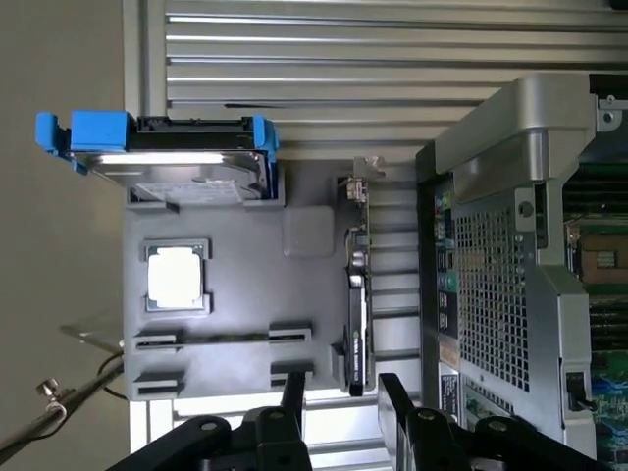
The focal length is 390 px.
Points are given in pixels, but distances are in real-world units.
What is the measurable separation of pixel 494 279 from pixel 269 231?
7.32 inches

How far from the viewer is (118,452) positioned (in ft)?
3.761

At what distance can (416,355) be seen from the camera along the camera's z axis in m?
0.359

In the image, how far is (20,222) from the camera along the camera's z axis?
1.164 metres

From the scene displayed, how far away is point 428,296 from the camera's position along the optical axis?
0.348 meters

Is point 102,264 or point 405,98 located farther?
point 102,264

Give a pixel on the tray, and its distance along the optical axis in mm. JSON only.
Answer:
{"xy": [244, 315], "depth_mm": 339}

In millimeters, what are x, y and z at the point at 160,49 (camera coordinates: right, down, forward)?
(-141, -176, 353)

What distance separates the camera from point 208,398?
1.127 ft

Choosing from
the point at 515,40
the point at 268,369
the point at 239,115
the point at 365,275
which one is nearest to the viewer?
the point at 365,275

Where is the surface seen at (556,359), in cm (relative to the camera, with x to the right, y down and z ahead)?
(12.6, 6.2, 19.8)

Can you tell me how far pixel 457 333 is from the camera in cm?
31.0

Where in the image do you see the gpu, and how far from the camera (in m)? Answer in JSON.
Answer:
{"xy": [360, 294], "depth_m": 0.271}

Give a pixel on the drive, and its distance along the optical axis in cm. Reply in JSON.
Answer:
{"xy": [186, 177], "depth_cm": 22.9}

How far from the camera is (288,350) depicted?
1.106 feet

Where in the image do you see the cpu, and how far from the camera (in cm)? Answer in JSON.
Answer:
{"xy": [177, 278], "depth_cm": 32.2}

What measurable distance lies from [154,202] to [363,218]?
0.163 metres

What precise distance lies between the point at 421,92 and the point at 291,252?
25.4 cm

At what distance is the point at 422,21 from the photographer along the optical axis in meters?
0.380

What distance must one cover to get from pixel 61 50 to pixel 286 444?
148.1 cm

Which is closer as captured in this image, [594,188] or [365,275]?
[365,275]

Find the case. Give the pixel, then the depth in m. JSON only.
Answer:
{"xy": [491, 255], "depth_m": 0.260}
